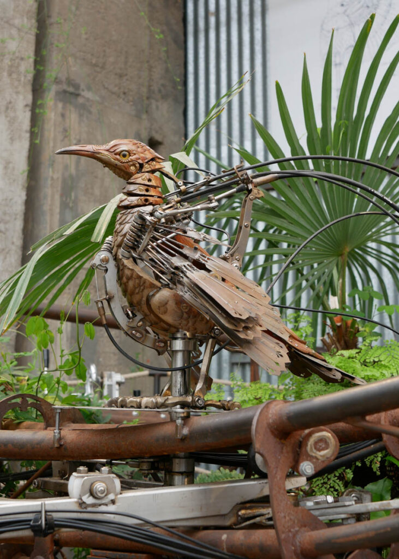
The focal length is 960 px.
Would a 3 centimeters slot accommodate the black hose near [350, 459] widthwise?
Yes
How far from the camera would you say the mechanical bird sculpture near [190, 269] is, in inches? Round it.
The depth is 50 inches.
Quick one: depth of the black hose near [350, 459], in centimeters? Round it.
Estimated at 127 centimeters.
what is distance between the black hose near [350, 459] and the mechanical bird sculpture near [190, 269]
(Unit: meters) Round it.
Around 0.33 meters.
